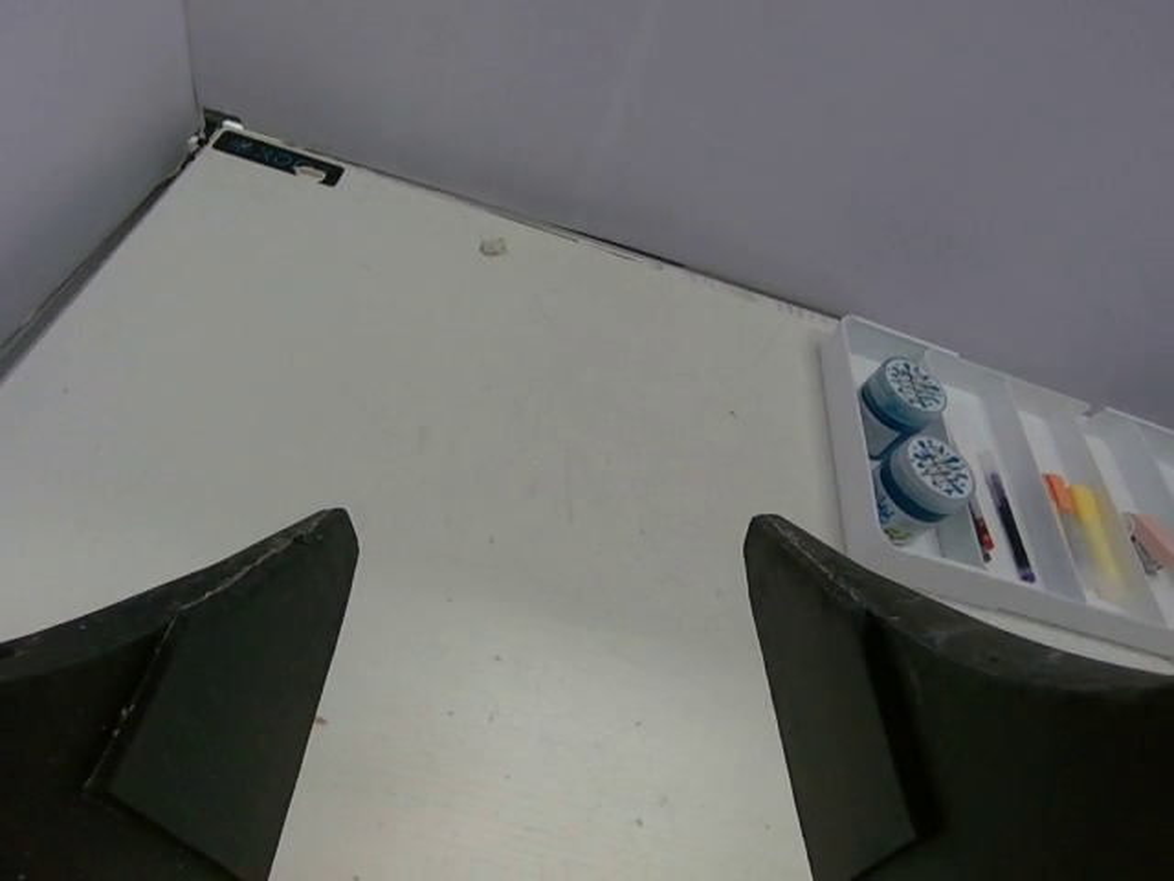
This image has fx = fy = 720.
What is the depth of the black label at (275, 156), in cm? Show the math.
Actual size ≈ 11.6 cm
Edges: (215, 136), (340, 178)
Apparent size = √((340 - 215)² + (178 - 136)²) = 132 px
Distance = focal length × actual size / apparent size = 720 × 11.6 / 132 = 63.3 cm
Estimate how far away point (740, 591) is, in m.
0.520
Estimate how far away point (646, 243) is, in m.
0.752
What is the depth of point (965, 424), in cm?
71.6
